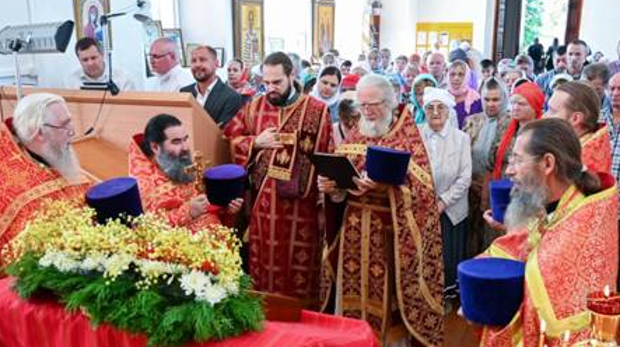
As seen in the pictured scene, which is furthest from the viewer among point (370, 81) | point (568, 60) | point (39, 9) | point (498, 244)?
point (568, 60)

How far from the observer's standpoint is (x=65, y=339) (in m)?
1.82

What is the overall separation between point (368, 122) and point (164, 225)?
1.93m

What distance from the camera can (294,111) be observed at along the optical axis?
3919 millimetres

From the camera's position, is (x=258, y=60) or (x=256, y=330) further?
(x=258, y=60)

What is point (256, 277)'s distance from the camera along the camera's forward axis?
4.07 meters

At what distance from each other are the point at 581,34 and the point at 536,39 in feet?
4.12

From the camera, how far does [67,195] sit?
279 centimetres

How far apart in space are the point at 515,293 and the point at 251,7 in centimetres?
919

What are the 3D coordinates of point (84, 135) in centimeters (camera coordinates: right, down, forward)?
(-142, -24, 402)

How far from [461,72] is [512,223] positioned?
476 centimetres

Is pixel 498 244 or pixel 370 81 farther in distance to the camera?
pixel 370 81

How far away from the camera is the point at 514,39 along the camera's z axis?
57.4 ft

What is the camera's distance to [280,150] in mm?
3861

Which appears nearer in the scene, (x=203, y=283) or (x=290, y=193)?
(x=203, y=283)

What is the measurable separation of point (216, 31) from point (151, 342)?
900cm

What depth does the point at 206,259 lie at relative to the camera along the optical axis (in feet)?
5.81

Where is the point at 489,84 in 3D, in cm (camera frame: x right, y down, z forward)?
(144, -71, 505)

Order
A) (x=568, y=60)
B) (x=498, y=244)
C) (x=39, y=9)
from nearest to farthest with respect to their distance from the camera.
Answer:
(x=498, y=244) < (x=39, y=9) < (x=568, y=60)

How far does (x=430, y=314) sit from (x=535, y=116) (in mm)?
1377

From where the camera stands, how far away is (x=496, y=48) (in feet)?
57.3

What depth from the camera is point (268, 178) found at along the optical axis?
391 cm

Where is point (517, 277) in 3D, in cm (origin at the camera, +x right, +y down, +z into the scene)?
(68, 34, 203)
